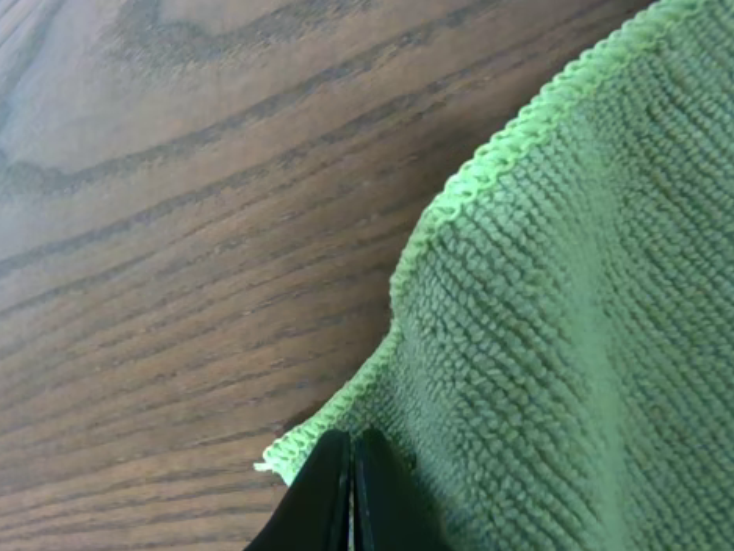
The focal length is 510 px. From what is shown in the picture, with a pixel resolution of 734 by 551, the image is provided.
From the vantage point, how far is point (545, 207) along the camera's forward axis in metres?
0.081

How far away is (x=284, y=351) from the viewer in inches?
4.29

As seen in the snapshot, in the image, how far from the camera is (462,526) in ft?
0.282

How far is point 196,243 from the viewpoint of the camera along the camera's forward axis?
0.123 metres

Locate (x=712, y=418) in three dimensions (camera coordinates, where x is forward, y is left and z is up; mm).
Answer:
(72, -48, -20)

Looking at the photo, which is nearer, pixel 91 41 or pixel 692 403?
pixel 692 403

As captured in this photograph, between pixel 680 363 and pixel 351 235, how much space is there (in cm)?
6.0

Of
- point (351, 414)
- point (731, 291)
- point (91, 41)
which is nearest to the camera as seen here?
point (731, 291)

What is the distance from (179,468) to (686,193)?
0.392 ft

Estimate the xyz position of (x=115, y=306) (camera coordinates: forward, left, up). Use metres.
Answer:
(0.136, 0.069, -0.008)

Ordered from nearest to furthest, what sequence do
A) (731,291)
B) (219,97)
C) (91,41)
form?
(731,291) < (219,97) < (91,41)

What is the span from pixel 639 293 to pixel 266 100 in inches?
3.34

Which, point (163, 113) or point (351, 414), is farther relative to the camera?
point (163, 113)

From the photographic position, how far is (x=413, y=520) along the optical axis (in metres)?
0.061

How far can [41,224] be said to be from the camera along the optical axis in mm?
154

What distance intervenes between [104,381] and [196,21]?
3.87 inches

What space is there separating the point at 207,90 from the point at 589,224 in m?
0.093

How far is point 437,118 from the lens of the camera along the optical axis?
0.095 meters

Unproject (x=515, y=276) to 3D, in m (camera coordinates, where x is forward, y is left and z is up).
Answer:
(0.081, -0.023, 0.000)

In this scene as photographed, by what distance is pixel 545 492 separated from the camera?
79 mm

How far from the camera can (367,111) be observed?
0.102 meters

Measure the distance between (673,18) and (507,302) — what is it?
4.8 centimetres

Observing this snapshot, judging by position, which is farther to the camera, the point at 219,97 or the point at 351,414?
the point at 219,97
